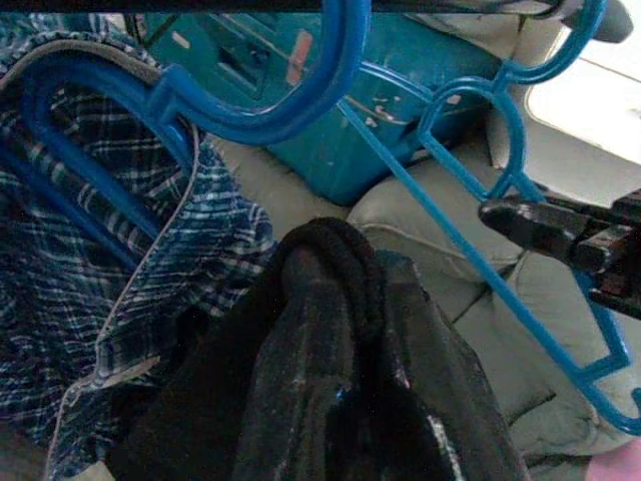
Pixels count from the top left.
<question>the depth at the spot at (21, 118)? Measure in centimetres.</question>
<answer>Around 16 cm.</answer>
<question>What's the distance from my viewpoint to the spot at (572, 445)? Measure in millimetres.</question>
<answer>Around 531 mm.</answer>
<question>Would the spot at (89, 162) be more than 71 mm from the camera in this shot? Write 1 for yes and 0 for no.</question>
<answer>1</answer>
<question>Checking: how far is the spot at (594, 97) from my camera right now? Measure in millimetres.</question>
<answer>Around 517 mm.</answer>
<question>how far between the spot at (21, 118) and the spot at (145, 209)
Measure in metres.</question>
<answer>Around 0.06 m.</answer>
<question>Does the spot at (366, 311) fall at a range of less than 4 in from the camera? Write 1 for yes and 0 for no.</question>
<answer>1</answer>
